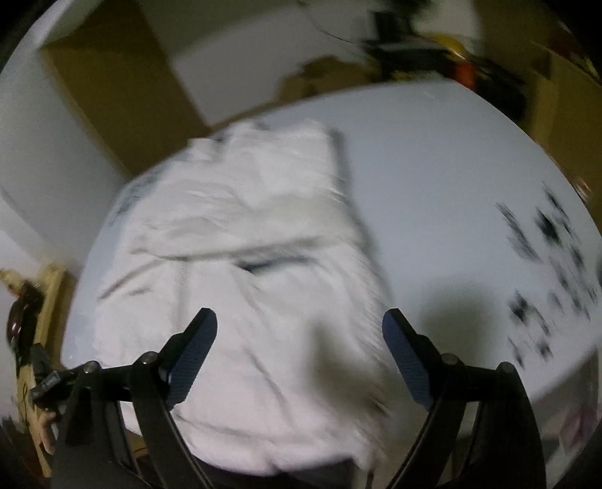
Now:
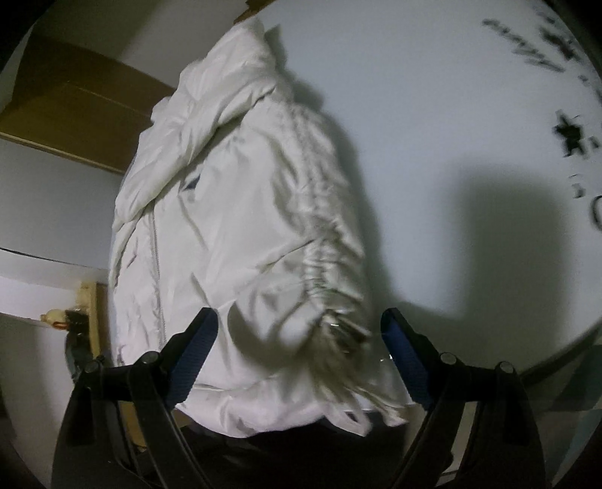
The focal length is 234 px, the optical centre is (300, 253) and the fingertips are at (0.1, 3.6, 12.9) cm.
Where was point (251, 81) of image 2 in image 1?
[338, 218]
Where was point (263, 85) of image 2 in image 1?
[346, 227]
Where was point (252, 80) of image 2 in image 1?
[338, 217]
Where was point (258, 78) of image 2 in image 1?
[343, 217]
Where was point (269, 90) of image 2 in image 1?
[351, 235]
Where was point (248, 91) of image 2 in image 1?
[334, 227]
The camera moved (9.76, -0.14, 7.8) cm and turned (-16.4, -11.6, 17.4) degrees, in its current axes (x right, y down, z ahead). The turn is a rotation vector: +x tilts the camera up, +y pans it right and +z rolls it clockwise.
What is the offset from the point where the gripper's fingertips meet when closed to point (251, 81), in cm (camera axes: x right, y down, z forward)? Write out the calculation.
Match in image 1: (338, 218)
Lens distortion: too large to triangulate
Depth by eye ≈ 14.4 cm
Right of the camera ≈ -3.9 cm
Down from the camera ≈ -13.5 cm
From the fingertips = (right, down, depth) − fingertips = (-3.9, -13.5, 14.4) − (0.1, 3.6, 12.9) = (-4.0, -17.1, 1.5) cm
Would the fingertips close on that exact spot? no
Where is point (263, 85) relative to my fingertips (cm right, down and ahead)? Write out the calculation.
Match in image 1: (346, 227)
Lens distortion: too large to triangulate
Depth by eye ≈ 14.3 cm
Right of the camera ≈ -2.9 cm
Down from the camera ≈ -12.8 cm
From the fingertips = (right, down, depth) − fingertips = (-2.9, -12.8, 14.3) − (0.1, 3.6, 12.9) = (-3.0, -16.4, 1.4) cm
Would the fingertips close on that exact spot? no
